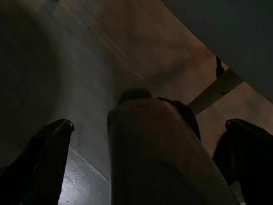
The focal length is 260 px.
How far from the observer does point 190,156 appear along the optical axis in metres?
0.128

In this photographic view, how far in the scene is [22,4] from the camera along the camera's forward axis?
1.640ft

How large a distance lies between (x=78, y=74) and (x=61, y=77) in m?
0.034

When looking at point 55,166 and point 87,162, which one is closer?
point 55,166

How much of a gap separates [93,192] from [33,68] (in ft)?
0.891

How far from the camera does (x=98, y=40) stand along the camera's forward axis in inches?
20.39

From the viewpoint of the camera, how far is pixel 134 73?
52.5 cm

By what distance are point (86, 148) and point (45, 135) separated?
437 mm

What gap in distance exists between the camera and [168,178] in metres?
0.115

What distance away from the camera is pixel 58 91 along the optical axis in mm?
506

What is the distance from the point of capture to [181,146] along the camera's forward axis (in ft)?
0.443

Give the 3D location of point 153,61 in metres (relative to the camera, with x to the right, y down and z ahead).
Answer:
(0.034, -0.084, 0.532)

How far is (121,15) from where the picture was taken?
52.7 cm

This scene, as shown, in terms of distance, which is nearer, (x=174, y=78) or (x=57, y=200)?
(x=57, y=200)

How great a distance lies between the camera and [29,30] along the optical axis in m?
0.500

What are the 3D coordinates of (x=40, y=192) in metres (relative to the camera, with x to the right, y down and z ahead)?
(-0.029, 0.027, 0.077)

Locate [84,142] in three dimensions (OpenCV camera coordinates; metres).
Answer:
(-0.102, 0.079, 0.514)

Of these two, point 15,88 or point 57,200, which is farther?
point 15,88

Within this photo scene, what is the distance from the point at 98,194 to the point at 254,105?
14.67 inches

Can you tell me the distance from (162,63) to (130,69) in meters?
0.067

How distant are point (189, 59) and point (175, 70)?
0.127 ft
